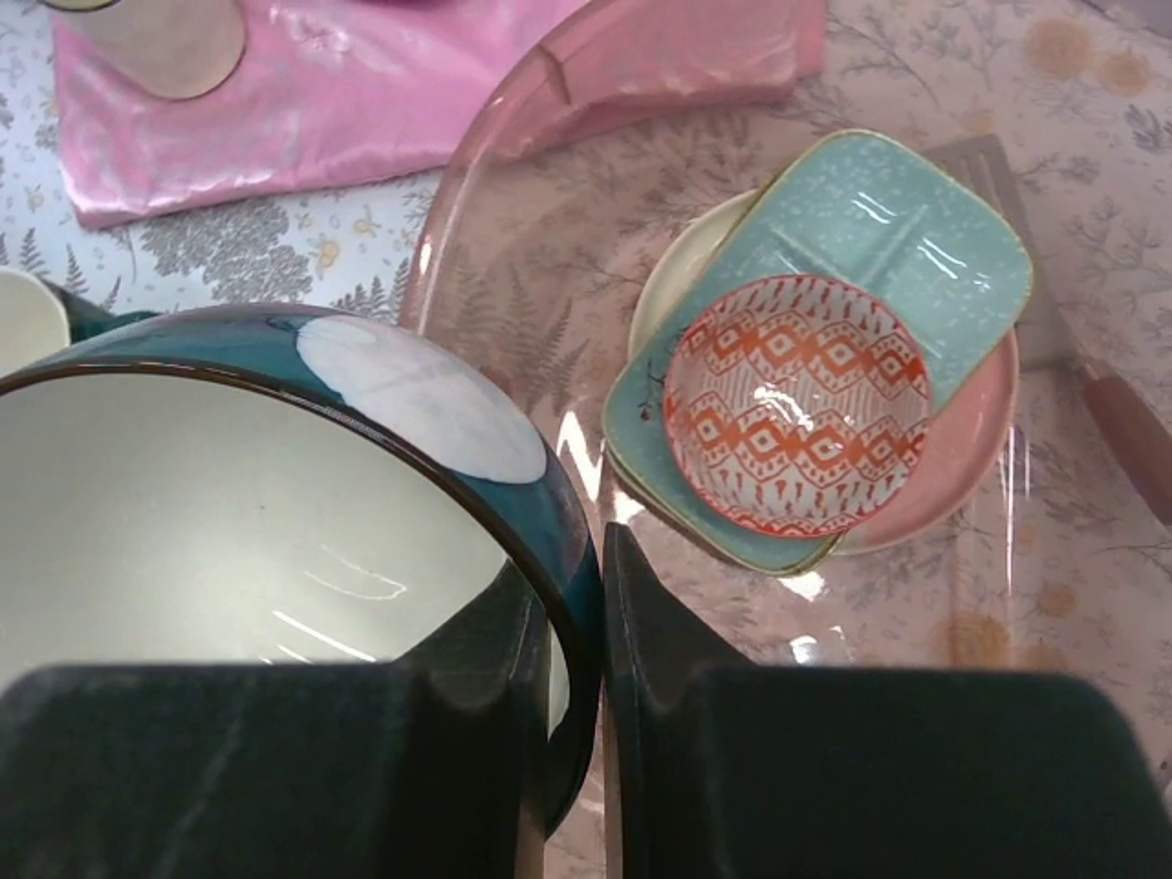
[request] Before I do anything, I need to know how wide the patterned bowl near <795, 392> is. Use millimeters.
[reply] 116
